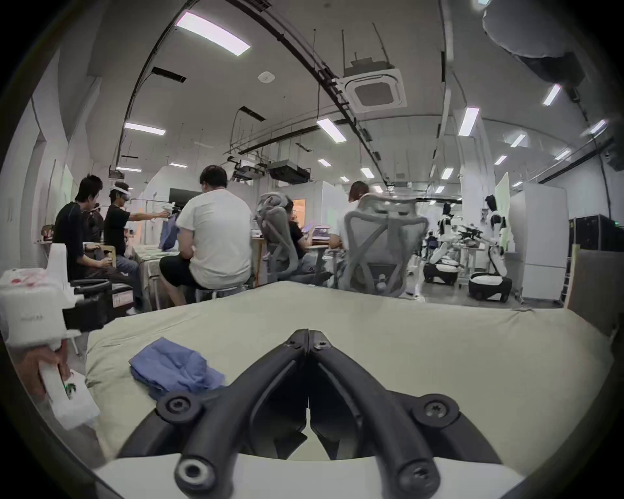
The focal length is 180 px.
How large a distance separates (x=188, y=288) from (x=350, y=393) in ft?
4.671

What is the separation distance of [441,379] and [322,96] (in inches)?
221.70

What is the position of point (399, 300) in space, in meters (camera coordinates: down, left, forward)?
(0.266, -0.463, 0.884)

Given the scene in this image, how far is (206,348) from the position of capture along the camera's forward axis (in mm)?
421

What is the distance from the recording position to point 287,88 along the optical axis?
3.785 meters

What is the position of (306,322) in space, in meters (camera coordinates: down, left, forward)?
(0.272, 0.019, 0.653)

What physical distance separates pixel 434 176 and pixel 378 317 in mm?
7892

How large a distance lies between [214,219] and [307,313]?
0.741m

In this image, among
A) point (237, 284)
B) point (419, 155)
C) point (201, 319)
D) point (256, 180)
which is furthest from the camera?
point (256, 180)

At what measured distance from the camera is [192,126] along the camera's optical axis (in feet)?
16.407

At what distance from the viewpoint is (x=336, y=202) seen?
24.039ft

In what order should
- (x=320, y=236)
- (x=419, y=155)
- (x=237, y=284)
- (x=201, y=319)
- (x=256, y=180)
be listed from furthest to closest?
(x=256, y=180)
(x=419, y=155)
(x=320, y=236)
(x=237, y=284)
(x=201, y=319)

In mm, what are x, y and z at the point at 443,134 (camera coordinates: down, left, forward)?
(-3531, -4041, 3999)

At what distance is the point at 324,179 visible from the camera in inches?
305.56

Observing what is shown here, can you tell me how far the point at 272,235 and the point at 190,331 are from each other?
3.464 feet

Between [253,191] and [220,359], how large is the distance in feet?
25.952

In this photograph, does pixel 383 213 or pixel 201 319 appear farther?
pixel 383 213

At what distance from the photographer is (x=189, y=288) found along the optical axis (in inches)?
44.39

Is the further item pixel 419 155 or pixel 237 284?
pixel 419 155

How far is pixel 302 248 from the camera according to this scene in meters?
1.503

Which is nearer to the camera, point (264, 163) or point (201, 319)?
point (201, 319)

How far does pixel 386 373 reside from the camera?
35.7cm

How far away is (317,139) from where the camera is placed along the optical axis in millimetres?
6393
